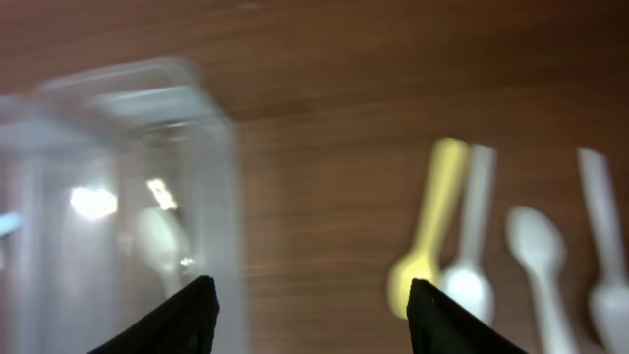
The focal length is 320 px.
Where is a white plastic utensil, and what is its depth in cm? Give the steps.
Pixel: (162, 241)
Edges: (143, 210), (181, 276)
Apparent size = √((181 - 143)² + (276 - 210)²) = 76 px
Physical size ≈ 7.7 cm
Distance from the camera = focal length · physical size / apparent size = 320 · 7.7 / 76 = 32.4 cm
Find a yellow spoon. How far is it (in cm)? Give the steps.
Pixel: (416, 265)
Edges: (401, 317), (462, 142)
Apparent size = √((462 - 401)² + (317 - 142)²) = 185 px
Physical size ≈ 16.3 cm
Distance from the camera = focal length · physical size / apparent size = 320 · 16.3 / 185 = 28.2 cm
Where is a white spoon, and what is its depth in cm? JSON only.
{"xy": [534, 237], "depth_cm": 26.4}
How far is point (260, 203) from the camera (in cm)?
30.5
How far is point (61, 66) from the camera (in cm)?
36.1
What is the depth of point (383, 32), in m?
0.313
